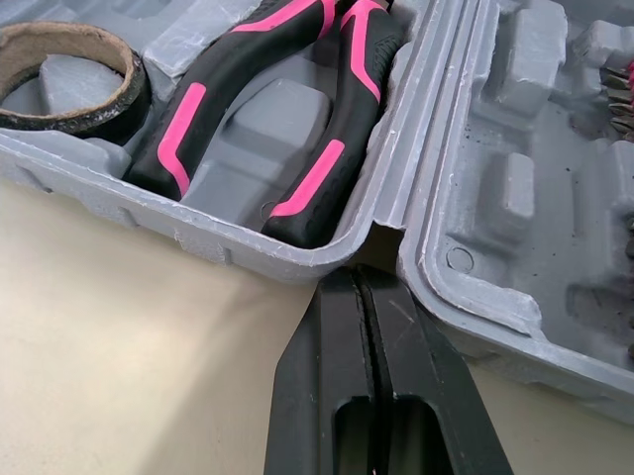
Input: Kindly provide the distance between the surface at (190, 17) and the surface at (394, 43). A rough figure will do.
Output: It comes to 7 centimeters.
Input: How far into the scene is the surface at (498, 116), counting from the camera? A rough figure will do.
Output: Around 13 centimeters.
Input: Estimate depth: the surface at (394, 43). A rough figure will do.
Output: About 13 centimeters.
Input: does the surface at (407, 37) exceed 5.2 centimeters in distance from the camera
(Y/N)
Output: Y
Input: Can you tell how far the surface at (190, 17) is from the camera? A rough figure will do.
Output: I'd estimate 12 centimeters.
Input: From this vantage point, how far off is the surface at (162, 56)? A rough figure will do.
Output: Looks like 11 centimeters.
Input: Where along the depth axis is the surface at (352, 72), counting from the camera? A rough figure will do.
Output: Around 11 centimeters.
